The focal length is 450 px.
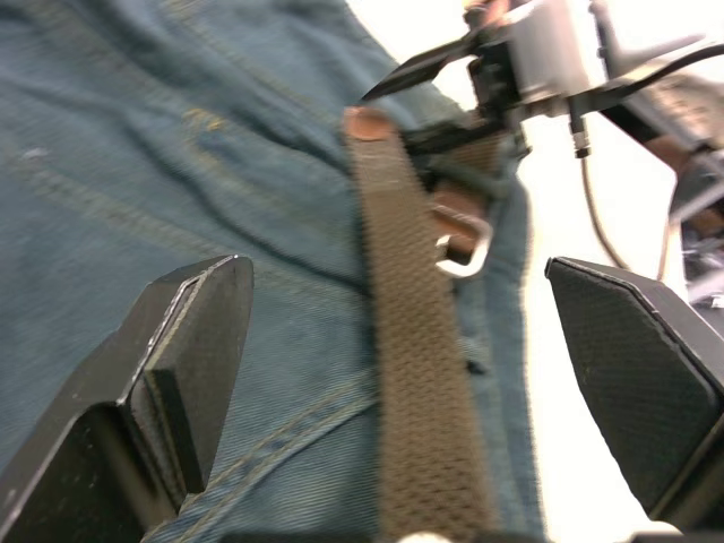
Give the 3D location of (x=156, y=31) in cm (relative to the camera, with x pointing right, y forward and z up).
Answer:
(-11.7, 25.3, 13.8)

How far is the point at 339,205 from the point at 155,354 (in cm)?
17.7

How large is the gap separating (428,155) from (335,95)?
0.240 ft

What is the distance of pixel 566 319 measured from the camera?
0.314 feet

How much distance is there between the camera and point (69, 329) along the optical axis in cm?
14.2

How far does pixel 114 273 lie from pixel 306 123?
142 millimetres

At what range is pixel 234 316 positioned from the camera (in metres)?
0.089

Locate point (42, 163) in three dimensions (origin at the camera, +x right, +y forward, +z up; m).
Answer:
(-0.126, 0.175, 0.043)

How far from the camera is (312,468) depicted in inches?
6.05

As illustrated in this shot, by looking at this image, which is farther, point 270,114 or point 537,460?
point 270,114

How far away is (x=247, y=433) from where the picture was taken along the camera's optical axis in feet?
0.498

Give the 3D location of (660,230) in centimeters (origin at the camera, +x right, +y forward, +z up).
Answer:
(28.5, 41.8, 3.9)

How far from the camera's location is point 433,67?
0.832ft

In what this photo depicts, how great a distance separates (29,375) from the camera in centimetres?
13.1

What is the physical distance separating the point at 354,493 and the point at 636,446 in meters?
0.107

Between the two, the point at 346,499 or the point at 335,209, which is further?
the point at 335,209

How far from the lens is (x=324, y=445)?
160 mm

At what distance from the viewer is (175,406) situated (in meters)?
0.064

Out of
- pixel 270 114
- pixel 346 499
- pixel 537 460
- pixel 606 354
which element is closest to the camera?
pixel 606 354

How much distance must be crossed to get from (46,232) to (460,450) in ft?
0.537

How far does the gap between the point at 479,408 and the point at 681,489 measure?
0.139 meters

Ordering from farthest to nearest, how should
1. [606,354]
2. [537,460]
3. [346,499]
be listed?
1. [537,460]
2. [346,499]
3. [606,354]

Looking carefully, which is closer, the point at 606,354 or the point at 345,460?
the point at 606,354
